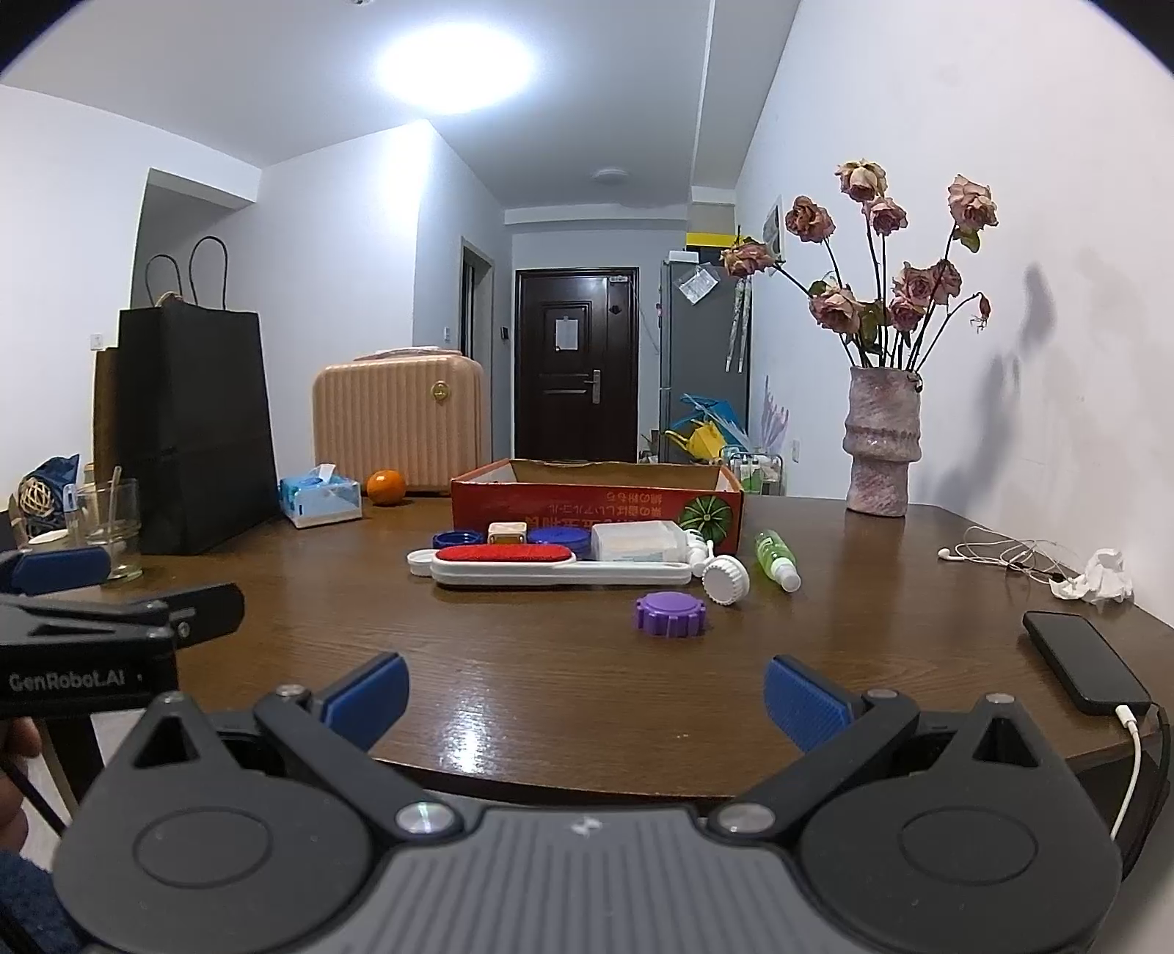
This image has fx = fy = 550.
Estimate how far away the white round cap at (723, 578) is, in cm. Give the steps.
True size ≈ 4.0 cm
Endpoints: (708, 564), (742, 597)
Size in pixels = √((742 − 708)² + (597 − 564)²) = 47 px
Distance = focal length × true size / size in pixels = 550 × 4.0 / 47 = 46.8 cm
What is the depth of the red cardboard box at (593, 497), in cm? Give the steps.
True size ≈ 33.1 cm
Endpoints: (450, 486), (741, 510)
Size in pixels = √((741 − 450)² + (510 − 486)²) = 292 px
Distance = focal length × true size / size in pixels = 550 × 33.1 / 292 = 62.3 cm
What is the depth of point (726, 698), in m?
0.307
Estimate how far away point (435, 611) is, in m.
0.431
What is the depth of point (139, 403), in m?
0.500
